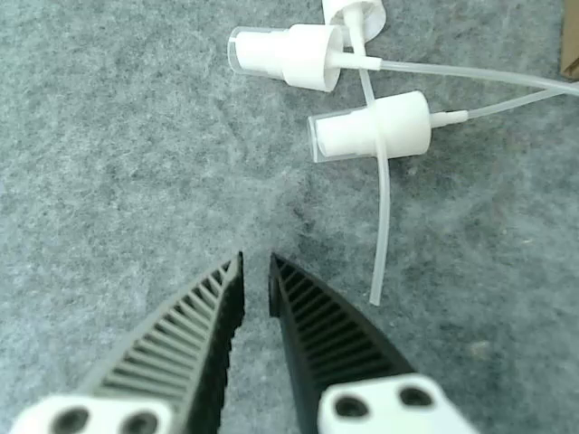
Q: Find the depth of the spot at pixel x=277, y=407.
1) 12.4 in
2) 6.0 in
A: 2
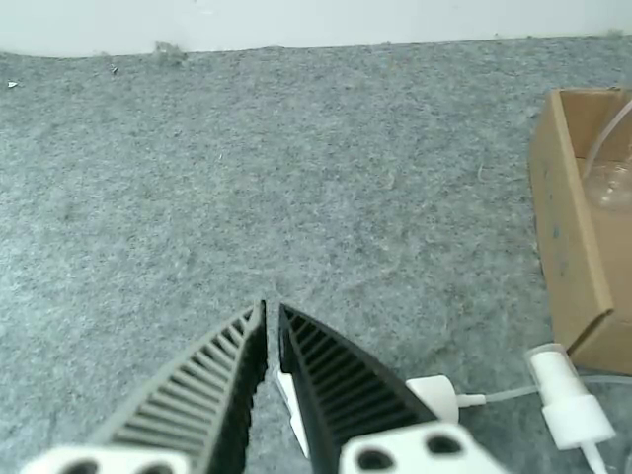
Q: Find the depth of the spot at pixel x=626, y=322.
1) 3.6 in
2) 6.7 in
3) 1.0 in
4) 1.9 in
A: 2
